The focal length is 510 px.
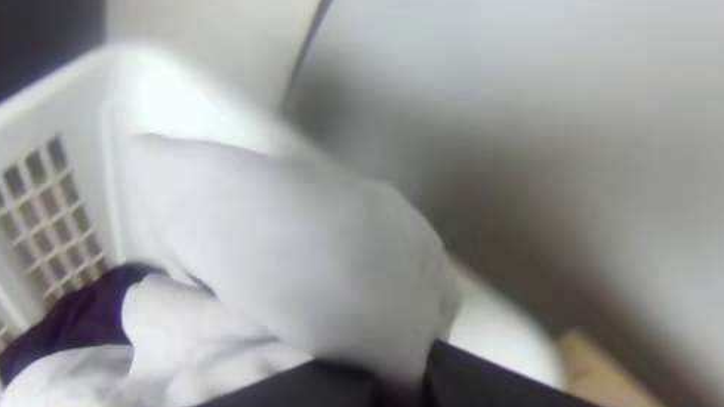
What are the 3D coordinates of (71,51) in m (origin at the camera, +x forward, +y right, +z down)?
(0.939, -0.628, -0.328)

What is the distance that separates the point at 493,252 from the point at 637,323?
0.206 meters

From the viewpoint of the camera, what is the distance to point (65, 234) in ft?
1.330

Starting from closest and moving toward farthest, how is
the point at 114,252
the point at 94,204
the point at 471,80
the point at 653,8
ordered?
1. the point at 653,8
2. the point at 94,204
3. the point at 114,252
4. the point at 471,80

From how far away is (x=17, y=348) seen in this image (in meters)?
0.391

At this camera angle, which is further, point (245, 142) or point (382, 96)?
point (382, 96)

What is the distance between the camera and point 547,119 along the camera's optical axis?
0.499 metres

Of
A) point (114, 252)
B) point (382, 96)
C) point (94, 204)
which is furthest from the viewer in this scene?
point (382, 96)

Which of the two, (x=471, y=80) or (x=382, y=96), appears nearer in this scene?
(x=471, y=80)

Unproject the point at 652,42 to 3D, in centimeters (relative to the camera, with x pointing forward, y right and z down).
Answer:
(38.9, 25.8, -14.7)

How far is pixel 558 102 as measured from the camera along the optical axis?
1.579 feet

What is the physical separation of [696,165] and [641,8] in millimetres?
160

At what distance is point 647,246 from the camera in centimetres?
48.9

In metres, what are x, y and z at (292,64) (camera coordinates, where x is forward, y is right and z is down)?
(0.692, -0.099, -0.194)

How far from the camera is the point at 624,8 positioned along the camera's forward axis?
1.283ft

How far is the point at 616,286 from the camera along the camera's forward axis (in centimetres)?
53.7

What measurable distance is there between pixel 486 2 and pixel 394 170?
266 mm

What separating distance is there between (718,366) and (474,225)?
1.202ft

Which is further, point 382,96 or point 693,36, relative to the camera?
point 382,96

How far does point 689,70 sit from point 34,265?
61.0 centimetres

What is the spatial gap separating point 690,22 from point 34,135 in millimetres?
543

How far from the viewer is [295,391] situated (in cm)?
6.8

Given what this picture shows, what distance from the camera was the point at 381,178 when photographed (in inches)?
27.44
